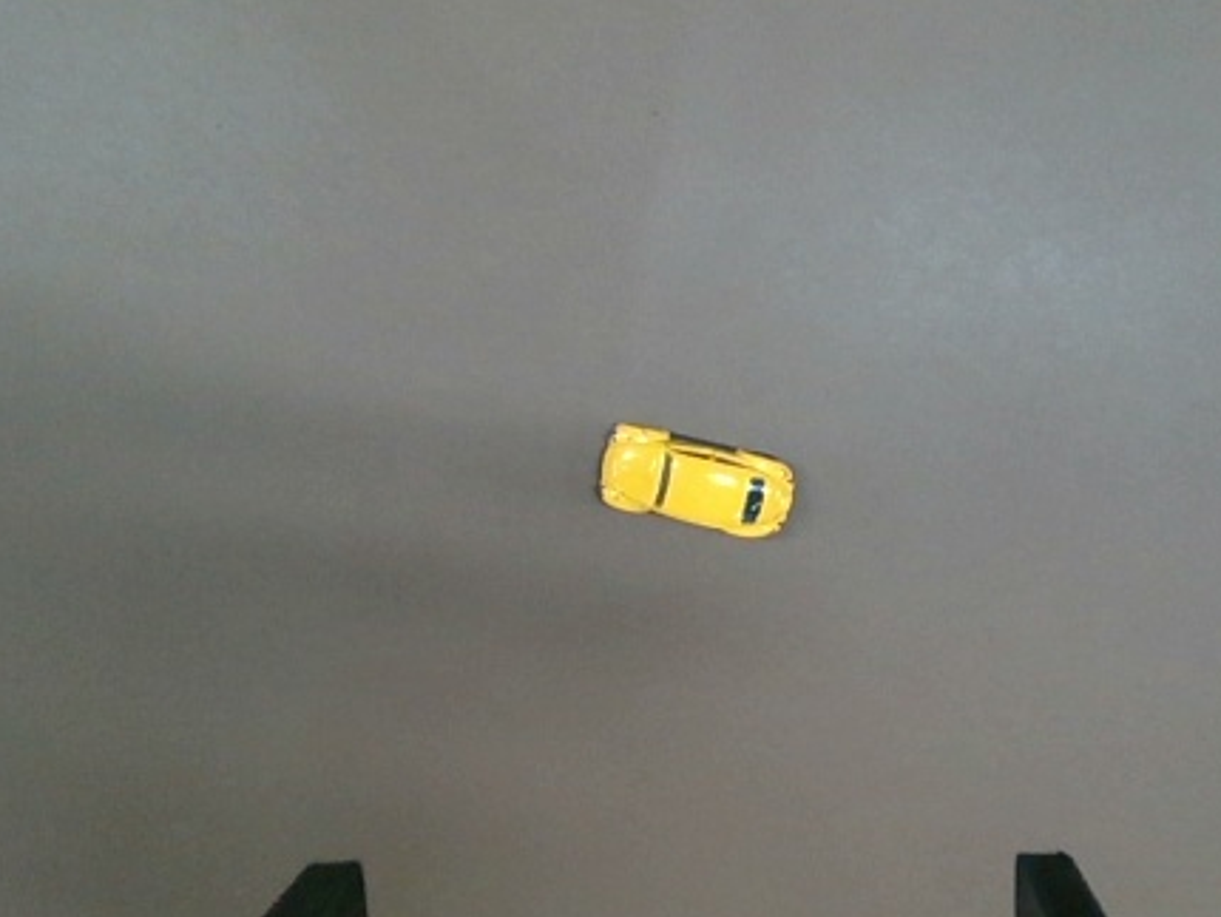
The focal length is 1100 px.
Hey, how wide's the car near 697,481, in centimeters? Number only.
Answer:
4.5
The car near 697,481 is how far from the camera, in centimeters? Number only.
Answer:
59.2
